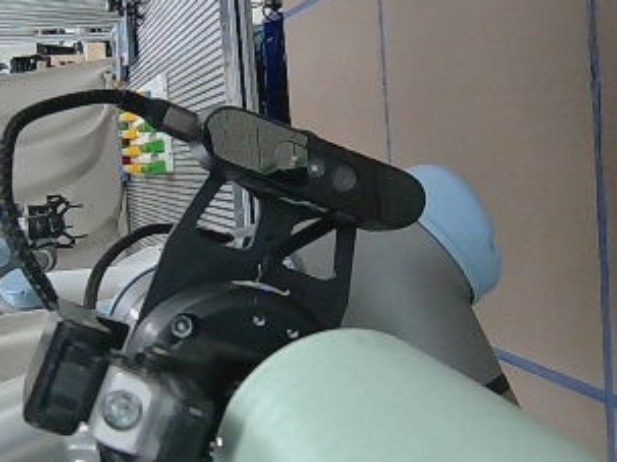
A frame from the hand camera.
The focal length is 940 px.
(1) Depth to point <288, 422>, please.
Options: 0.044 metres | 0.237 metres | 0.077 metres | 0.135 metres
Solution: 0.237 metres
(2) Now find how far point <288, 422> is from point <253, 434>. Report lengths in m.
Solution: 0.015 metres
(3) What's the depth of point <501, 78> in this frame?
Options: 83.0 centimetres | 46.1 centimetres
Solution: 83.0 centimetres
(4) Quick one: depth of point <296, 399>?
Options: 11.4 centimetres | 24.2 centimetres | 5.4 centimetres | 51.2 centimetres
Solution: 24.2 centimetres
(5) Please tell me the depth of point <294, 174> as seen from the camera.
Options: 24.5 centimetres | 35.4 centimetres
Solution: 35.4 centimetres
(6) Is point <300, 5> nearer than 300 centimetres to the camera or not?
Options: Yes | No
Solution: Yes
